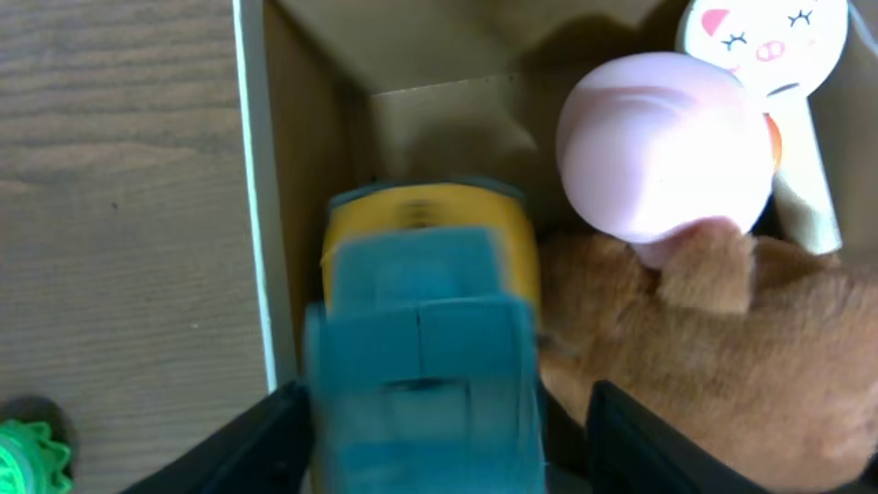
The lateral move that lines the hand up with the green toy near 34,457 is 18.2 cm to the left.
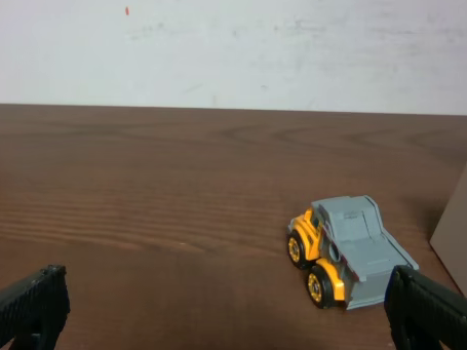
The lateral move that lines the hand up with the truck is 9.1 cm to the right.
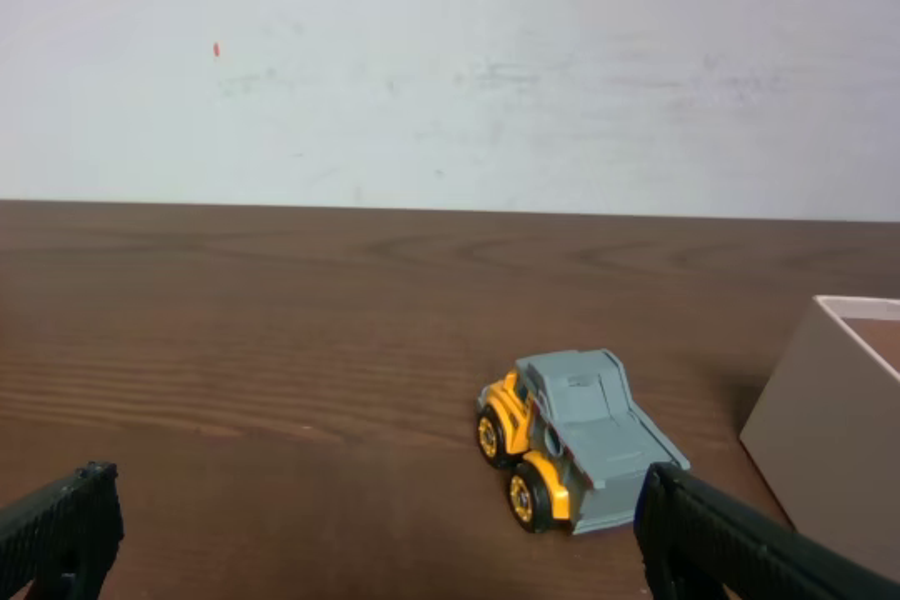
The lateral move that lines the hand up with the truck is 9.1 cm to the right.
